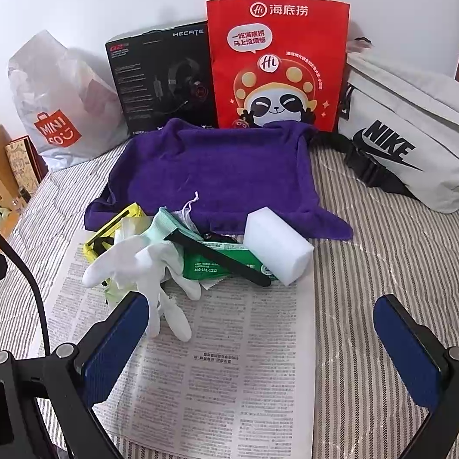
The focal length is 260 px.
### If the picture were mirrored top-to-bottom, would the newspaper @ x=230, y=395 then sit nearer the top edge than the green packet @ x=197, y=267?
yes

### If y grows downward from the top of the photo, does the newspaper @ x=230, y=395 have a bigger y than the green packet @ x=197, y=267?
yes

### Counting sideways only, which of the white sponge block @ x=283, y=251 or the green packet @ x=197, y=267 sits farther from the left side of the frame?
the white sponge block

